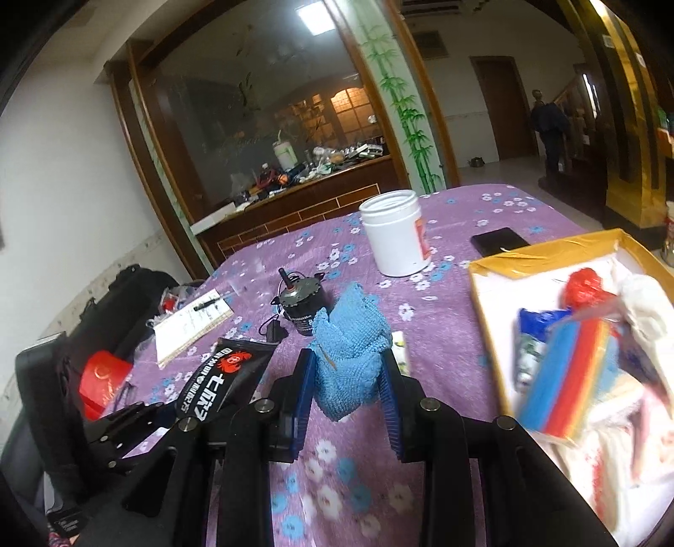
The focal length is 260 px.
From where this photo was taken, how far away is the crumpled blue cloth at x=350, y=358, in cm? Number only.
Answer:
11.3
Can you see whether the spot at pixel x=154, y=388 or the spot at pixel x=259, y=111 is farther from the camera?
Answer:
spot at pixel x=259, y=111
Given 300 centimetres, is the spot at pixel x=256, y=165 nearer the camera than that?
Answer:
yes
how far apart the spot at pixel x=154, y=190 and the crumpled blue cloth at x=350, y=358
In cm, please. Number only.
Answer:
183.6
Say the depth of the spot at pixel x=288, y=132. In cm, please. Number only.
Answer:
118.5
